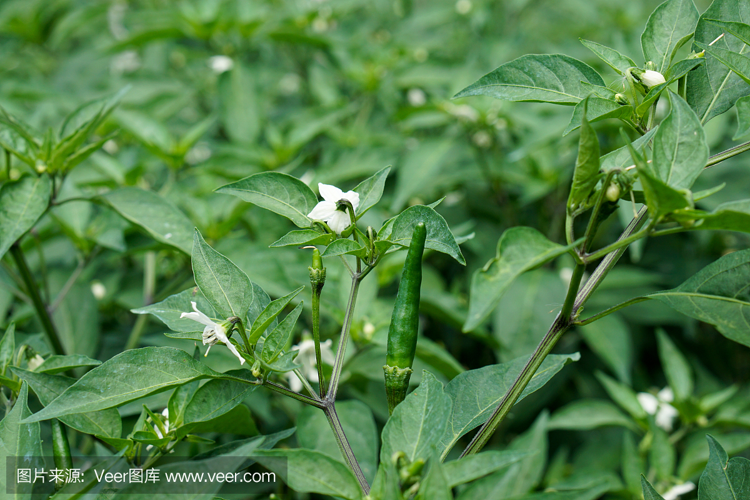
What's the depth of the white chili flower near [212, 331] in this frame? Roughly is fine.
=> 0.25 m.
The pointed green leaf near [126, 380]: more than 0.2 m from the lens or not?
=> Yes.
Depth reading at the thick green stem near [344, 339]? Roughly is fine.
=> 0.26 m.
Depth reading at the spot at [420, 239]? Roughly is fine.
=> 0.24 m.
Guess how far the green chili pepper near [405, 323] is from the lens. Roughly is fine.
=> 0.25 m.
Range to the spot at [72, 153]? Roughly is fine.
=> 0.36 m.
